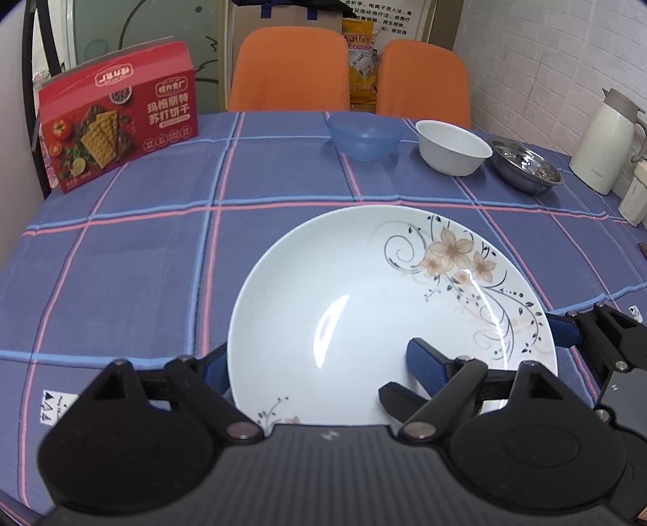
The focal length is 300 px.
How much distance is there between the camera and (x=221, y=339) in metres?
0.186

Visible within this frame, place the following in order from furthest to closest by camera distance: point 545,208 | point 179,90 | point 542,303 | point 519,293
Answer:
point 545,208 → point 179,90 → point 542,303 → point 519,293

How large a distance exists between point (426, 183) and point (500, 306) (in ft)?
0.754

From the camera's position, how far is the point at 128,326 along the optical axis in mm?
179

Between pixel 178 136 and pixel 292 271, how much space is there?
353mm

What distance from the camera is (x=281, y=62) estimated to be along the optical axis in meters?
0.738

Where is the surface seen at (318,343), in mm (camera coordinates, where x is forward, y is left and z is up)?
(151, 8, -39)

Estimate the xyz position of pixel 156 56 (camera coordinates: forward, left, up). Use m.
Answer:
(0.279, 0.242, 0.287)

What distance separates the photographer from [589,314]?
13.0 cm

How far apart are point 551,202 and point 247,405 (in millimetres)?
508

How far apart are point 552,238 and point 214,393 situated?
0.412 metres

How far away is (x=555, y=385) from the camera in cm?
6.8

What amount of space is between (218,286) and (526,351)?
0.217 m

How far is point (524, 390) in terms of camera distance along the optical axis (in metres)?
0.070

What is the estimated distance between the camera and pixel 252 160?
0.347m

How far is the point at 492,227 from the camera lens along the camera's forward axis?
314 mm

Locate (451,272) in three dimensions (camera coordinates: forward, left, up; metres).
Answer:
(0.179, -0.073, -0.003)

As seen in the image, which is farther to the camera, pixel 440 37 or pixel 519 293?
pixel 440 37

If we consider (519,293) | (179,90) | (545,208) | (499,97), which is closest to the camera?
(519,293)

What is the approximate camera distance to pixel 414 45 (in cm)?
78.7

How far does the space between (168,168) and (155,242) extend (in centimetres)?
14.3

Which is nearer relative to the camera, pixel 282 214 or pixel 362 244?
pixel 362 244
